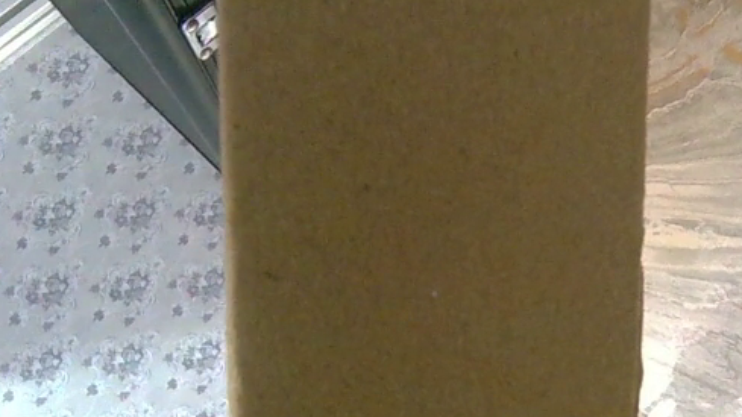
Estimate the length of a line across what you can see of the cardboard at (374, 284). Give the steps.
Real size: about 3.6 cm
Opposite edges: (229, 284), (639, 284)
Size in pixels = 639 - 229 = 410 px
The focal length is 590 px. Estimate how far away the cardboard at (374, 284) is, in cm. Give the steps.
Distance from the camera = focal length * real size / size in pixels = 590 * 3.6 / 410 = 5.2 cm
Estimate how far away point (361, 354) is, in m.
0.052
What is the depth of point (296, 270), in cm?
5.0
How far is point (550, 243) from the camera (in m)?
0.052
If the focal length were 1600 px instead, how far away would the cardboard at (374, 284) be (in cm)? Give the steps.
Distance from the camera = focal length * real size / size in pixels = 1600 * 3.6 / 410 = 14.0 cm
